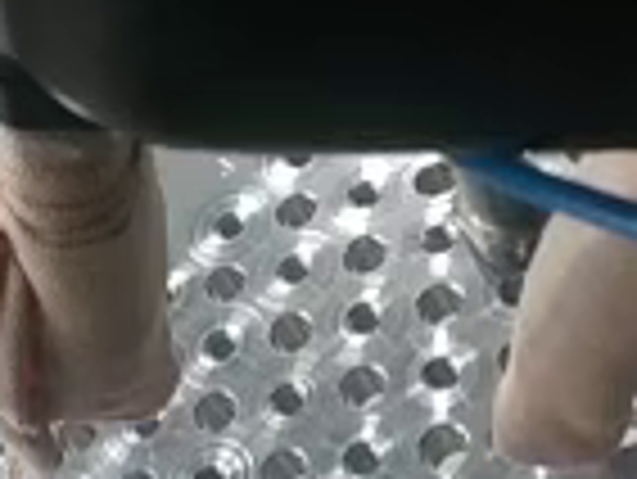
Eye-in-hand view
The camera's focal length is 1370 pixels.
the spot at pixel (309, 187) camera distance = 0.268 m
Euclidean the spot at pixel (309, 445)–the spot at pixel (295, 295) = 0.032 m
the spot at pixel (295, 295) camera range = 0.253 m
